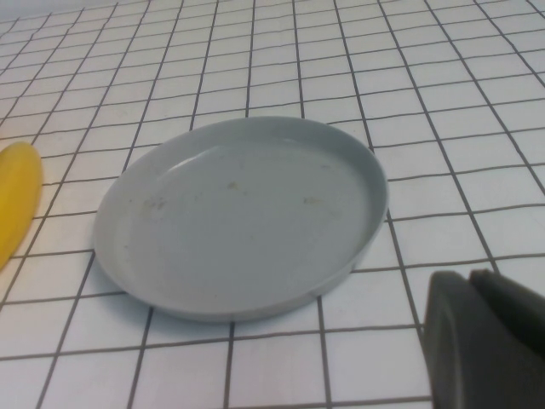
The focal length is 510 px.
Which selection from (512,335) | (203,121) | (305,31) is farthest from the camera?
(305,31)

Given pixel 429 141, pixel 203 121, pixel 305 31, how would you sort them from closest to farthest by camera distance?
pixel 429 141, pixel 203 121, pixel 305 31

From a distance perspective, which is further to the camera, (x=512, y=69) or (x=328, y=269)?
(x=512, y=69)

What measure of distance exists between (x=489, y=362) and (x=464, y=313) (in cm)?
1.7

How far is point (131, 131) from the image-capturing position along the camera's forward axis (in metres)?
0.44

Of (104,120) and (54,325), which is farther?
(104,120)

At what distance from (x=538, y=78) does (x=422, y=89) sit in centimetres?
9.5

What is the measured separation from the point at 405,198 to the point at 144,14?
44.4cm

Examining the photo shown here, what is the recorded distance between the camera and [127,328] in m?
0.28

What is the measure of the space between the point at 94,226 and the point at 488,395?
0.29 metres

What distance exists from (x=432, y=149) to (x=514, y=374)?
0.32 meters

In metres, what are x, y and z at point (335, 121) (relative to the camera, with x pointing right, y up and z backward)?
(0.057, 0.072, -0.414)

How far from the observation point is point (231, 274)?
0.30m

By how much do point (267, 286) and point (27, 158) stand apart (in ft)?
0.70

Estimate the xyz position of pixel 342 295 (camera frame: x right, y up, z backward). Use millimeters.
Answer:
(43, -47, -284)

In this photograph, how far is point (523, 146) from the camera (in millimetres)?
366

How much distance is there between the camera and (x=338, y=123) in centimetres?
41.3

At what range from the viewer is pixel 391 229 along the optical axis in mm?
317

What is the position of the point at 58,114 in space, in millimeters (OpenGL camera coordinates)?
(-190, 88, -474)

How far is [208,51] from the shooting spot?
21.03 inches

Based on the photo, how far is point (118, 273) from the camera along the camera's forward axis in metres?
0.30

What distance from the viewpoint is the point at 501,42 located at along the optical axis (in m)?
0.48
